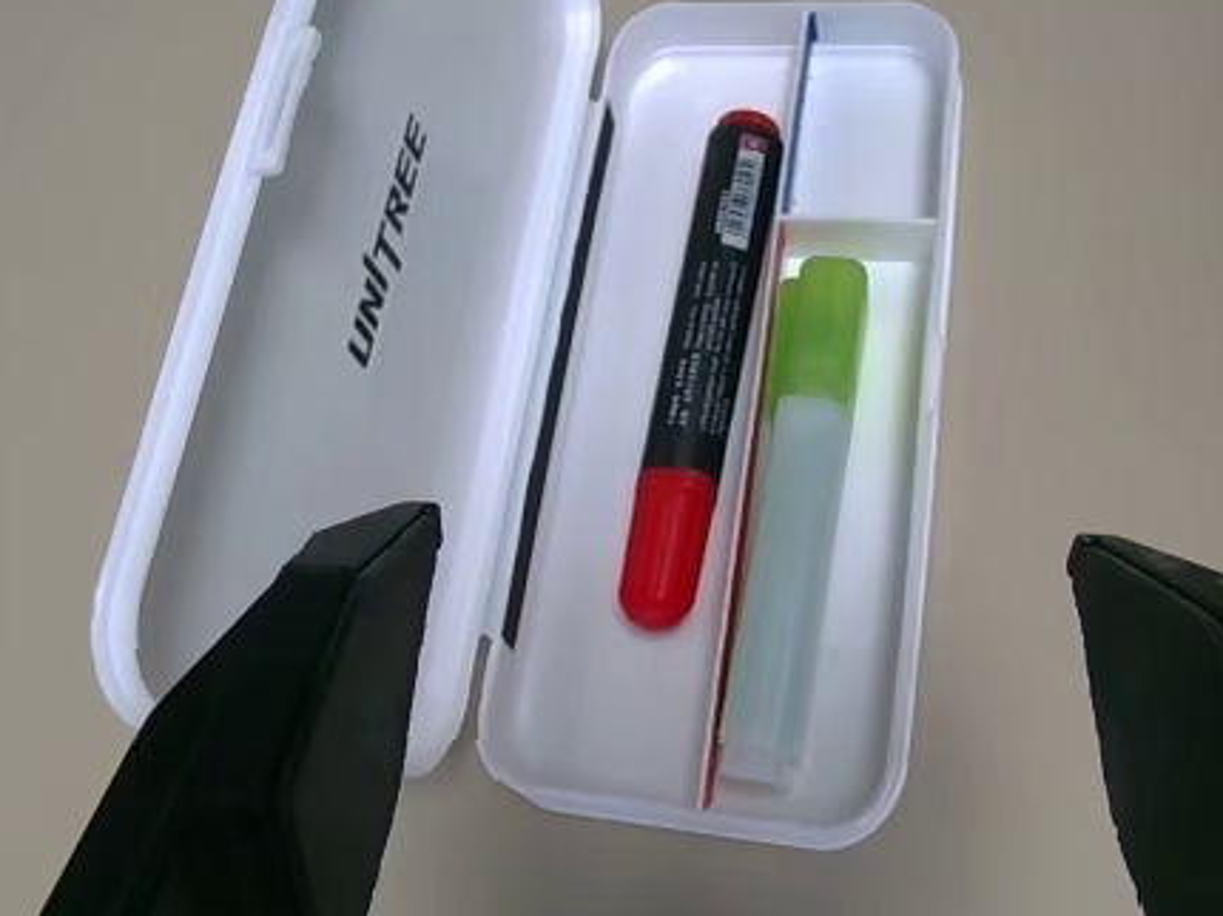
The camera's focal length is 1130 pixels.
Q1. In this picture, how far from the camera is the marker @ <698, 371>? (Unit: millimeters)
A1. 246 millimeters.

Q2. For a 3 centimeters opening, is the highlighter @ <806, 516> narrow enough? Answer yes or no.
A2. Yes.

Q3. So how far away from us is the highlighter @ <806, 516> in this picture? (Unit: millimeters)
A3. 230 millimeters.

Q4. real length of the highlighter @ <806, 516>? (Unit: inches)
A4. 4.4 inches.

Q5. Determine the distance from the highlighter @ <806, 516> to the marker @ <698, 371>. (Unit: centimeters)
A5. 4.2 centimeters.

